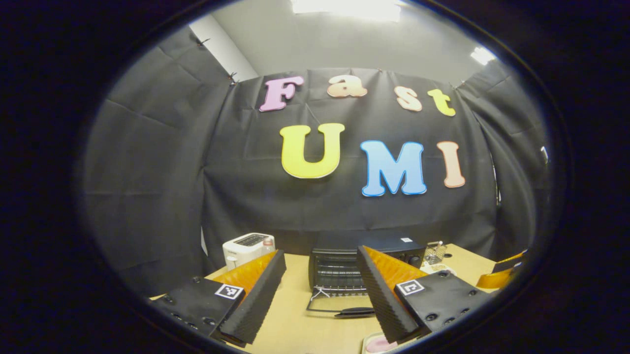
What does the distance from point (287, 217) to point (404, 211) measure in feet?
1.983

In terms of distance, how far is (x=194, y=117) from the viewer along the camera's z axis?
2.265 ft

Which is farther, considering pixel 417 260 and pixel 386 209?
pixel 386 209

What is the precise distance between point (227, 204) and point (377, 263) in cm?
90.6

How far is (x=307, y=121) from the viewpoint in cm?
86.8

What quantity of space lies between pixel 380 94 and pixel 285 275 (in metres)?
1.280

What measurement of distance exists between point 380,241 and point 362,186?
354 mm

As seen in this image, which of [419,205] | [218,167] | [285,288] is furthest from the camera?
[218,167]

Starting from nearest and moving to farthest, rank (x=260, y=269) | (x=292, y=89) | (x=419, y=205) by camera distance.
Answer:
(x=260, y=269), (x=419, y=205), (x=292, y=89)

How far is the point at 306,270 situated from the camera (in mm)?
591

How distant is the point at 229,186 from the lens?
81.3cm

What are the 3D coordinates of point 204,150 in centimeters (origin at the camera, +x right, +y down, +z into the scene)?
(-68.2, -20.7, 77.7)

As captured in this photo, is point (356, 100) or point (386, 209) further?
point (356, 100)

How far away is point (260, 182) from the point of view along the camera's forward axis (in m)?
0.803

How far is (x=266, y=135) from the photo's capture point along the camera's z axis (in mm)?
864

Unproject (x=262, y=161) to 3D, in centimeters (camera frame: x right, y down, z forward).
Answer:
(-28.8, -11.7, 82.4)

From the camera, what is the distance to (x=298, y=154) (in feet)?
2.664

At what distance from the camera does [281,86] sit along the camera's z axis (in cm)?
97.4

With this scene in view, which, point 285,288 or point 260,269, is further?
point 285,288

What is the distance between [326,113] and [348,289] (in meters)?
0.991

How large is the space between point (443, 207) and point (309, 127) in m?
0.923

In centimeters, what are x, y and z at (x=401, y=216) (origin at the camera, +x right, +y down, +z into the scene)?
(43.8, 20.9, 69.6)

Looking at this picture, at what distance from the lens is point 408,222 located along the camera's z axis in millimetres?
681
